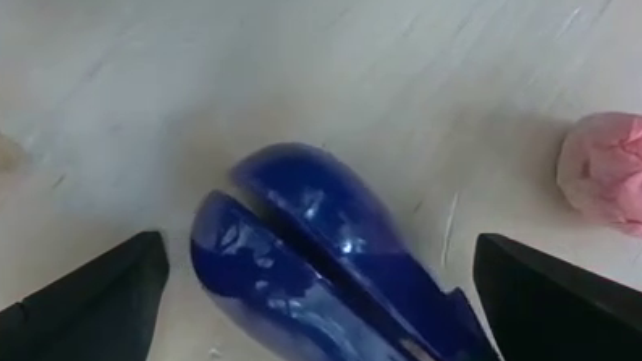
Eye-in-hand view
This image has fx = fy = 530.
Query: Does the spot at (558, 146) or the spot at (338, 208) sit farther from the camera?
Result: The spot at (558, 146)
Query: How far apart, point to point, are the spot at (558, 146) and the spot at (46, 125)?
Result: 4.4 inches
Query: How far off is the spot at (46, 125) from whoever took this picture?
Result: 4.0 inches
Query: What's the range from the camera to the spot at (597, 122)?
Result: 4.4 inches
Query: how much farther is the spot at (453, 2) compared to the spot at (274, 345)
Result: 0.9 inches
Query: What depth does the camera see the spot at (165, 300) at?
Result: 4.3 inches
